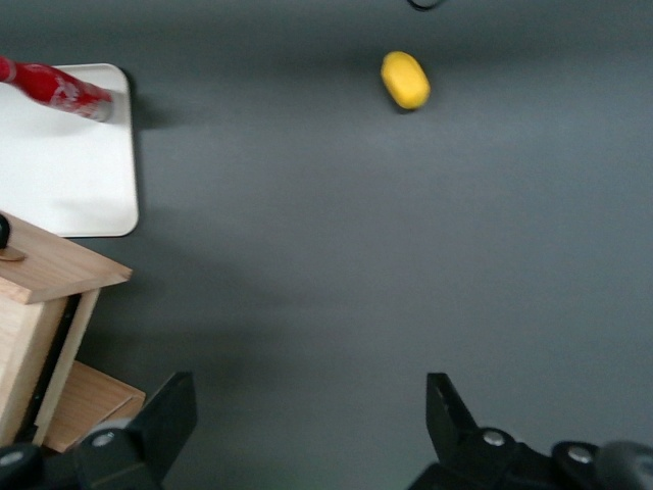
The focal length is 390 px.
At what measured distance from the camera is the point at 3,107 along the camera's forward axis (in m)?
0.63

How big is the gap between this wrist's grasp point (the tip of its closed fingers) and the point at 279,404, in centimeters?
55.4

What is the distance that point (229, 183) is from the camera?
2.041 ft

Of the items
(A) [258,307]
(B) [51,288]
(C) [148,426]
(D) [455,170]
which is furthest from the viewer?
(A) [258,307]

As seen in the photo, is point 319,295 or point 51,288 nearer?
point 51,288

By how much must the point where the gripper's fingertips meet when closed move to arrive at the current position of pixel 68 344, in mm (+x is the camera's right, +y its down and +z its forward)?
(-286, 58, 284)

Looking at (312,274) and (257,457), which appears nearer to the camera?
(312,274)

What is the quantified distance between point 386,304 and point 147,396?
0.44 meters

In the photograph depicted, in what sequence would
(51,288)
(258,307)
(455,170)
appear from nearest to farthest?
(51,288)
(455,170)
(258,307)

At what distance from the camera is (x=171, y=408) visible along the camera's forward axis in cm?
12.2

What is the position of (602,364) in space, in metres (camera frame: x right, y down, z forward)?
(0.434, 0.191, 0.622)

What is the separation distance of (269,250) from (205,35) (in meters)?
0.34

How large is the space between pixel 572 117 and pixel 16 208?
35.16 inches

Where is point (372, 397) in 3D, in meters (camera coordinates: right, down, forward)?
(0.069, 0.252, 0.649)

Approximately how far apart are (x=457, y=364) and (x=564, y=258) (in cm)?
23.6

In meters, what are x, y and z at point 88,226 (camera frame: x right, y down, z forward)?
(-0.400, -0.032, 0.642)

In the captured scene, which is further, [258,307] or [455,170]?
[258,307]

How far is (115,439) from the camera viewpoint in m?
0.10

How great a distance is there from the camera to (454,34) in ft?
1.90

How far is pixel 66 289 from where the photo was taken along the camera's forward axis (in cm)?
38.0

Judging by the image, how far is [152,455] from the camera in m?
0.11

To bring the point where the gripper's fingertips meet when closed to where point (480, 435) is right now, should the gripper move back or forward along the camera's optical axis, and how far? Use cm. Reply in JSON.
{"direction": "back", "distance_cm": 5.7}

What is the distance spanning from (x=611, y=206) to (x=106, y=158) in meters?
0.79

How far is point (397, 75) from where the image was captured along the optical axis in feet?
1.78

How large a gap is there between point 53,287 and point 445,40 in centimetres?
58.9

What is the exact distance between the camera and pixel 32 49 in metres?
0.61

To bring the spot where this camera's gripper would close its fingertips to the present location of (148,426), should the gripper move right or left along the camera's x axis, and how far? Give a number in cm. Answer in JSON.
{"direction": "left", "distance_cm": 4.1}
